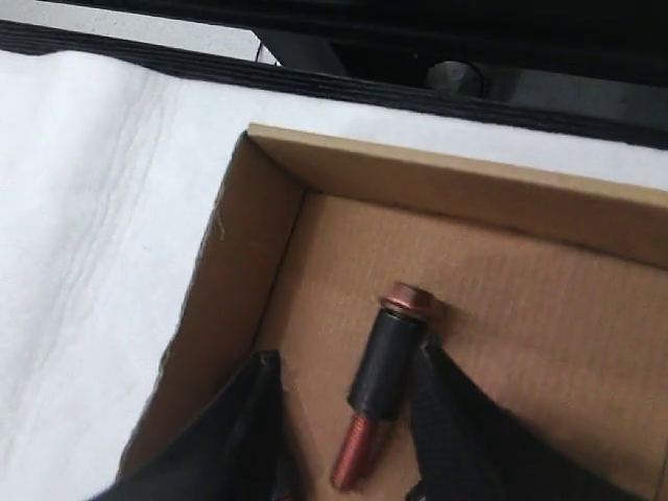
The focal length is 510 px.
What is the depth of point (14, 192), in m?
0.315
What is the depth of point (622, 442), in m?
0.167
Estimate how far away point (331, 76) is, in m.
0.250
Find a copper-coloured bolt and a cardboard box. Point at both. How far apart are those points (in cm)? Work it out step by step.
Copper-coloured bolt: at (400, 326), depth ≈ 18.8 cm
Cardboard box: at (548, 263), depth ≈ 19.1 cm
Offset in the image plane ≈ 5.9 cm
Depth offset = 19.1 - 18.8 = 0.3 cm
Straight-line distance = √(offset in the image plane² + depth offset²) = √(5.9² + 0.3²) = 5.9 cm
